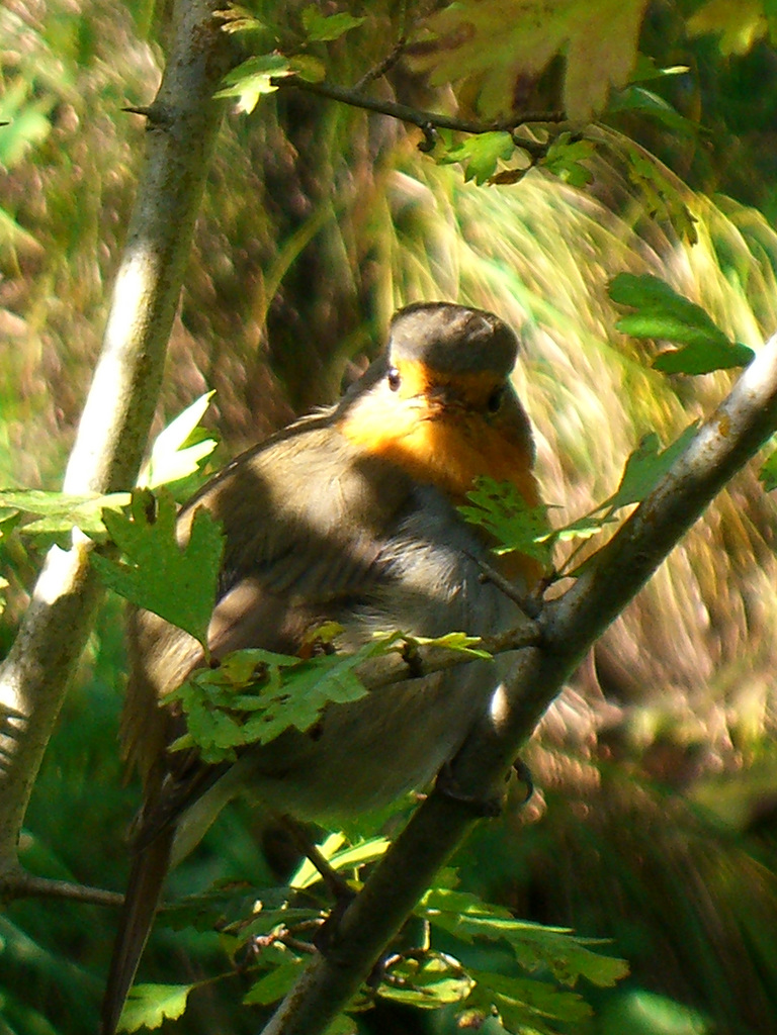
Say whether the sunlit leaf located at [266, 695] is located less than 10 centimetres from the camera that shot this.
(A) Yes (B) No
(B)

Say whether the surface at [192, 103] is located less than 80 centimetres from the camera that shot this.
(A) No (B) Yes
(B)

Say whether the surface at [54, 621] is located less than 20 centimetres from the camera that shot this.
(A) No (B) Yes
(A)

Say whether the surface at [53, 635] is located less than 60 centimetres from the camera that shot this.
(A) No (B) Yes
(B)

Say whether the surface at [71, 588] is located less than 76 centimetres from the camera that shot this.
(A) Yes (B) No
(A)

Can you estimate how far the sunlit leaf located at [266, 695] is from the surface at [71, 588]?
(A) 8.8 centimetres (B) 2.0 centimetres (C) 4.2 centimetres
(A)

